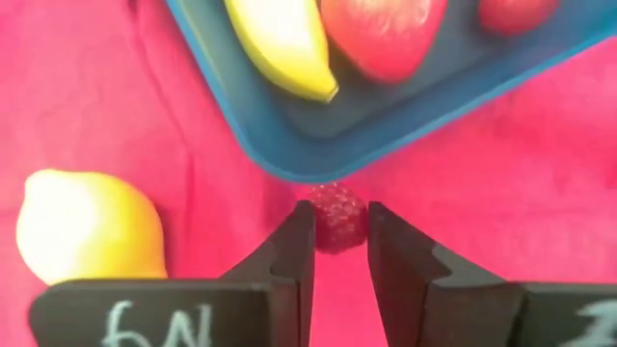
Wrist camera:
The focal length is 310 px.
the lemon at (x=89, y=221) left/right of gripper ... left
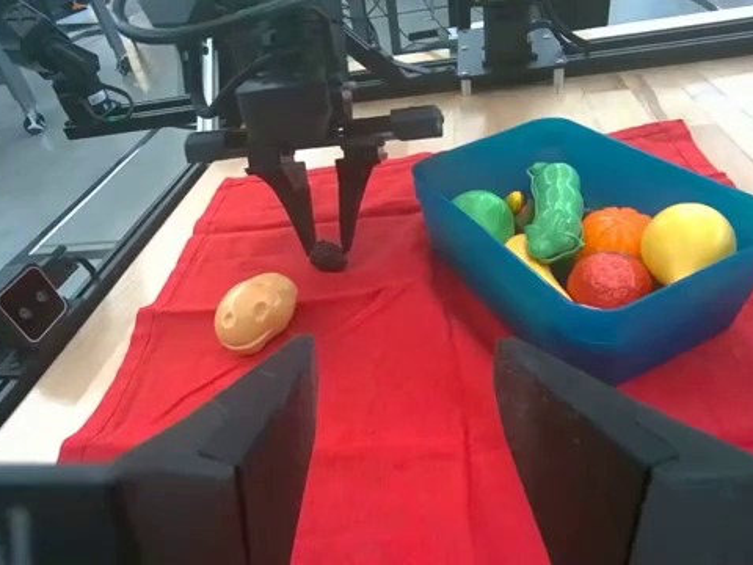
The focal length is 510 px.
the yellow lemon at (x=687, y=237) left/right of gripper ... right
